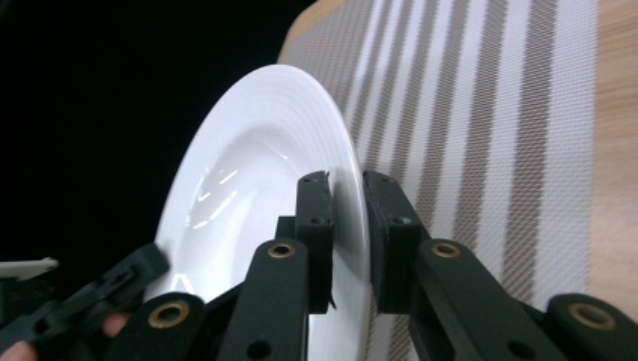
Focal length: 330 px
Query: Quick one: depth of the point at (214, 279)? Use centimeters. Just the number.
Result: 21.8
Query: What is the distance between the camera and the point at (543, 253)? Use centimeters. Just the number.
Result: 11.7
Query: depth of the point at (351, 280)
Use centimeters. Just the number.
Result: 8.6
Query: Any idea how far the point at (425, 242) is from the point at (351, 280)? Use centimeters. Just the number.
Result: 2.4
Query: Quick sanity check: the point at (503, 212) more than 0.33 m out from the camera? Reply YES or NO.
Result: NO
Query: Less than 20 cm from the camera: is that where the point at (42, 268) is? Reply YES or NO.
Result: NO
